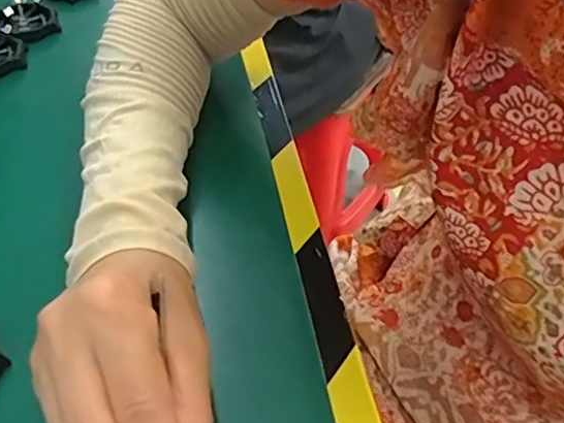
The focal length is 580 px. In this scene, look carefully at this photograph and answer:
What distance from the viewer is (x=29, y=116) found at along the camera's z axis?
0.452 metres

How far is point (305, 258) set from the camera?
31.0cm

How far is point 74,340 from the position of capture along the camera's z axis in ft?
0.610

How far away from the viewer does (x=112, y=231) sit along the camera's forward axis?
0.248 meters

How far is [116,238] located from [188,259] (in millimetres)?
35

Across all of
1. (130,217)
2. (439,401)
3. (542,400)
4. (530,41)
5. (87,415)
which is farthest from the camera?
(439,401)

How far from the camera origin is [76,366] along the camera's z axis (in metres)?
0.183

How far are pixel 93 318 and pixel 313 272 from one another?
5.50 inches

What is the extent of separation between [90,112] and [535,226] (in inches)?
8.96

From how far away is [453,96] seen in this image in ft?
0.802

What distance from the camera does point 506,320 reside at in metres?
0.271

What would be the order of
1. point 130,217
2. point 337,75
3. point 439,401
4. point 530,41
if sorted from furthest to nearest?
point 337,75 → point 439,401 → point 130,217 → point 530,41

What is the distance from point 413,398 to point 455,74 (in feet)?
0.790

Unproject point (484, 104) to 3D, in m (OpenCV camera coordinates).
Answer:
(0.083, -0.044, 0.251)

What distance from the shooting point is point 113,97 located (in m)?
0.309

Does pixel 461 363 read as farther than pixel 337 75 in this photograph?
No

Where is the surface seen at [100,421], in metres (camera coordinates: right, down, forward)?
(-0.057, 0.066, 0.176)

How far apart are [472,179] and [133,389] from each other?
168 millimetres

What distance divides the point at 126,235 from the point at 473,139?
0.506ft

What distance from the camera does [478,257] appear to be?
27.0cm

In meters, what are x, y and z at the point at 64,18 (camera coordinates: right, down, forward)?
(-0.180, -0.160, 0.464)

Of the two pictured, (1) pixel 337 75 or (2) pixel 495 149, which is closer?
(2) pixel 495 149

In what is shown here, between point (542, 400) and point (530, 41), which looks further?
point (542, 400)
